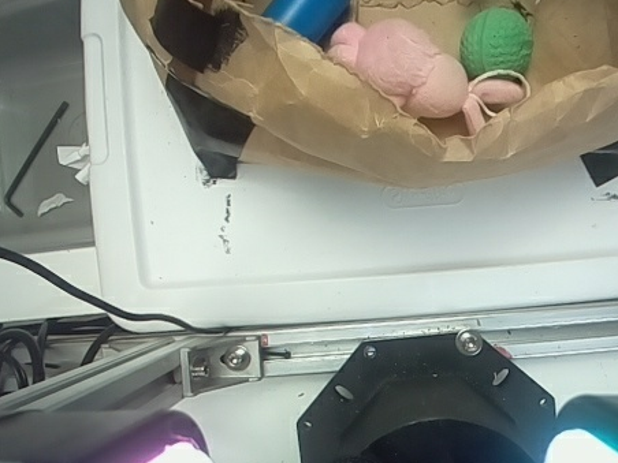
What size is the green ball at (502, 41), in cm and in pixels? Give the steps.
True span ≈ 4.0 cm
Endpoints: (462, 45), (532, 39)
Span in pixels = √((532 - 462)² + (45 - 39)²) = 70 px
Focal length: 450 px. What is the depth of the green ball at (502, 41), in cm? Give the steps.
Depth = focal length · true span / span in pixels = 450 · 4.0 / 70 = 25.7 cm
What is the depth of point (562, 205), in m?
0.289
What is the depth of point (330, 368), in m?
0.309
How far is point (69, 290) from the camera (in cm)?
34.0
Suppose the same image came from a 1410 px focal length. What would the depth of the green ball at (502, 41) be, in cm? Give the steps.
Depth = focal length · true span / span in pixels = 1410 · 4.0 / 70 = 80.6 cm
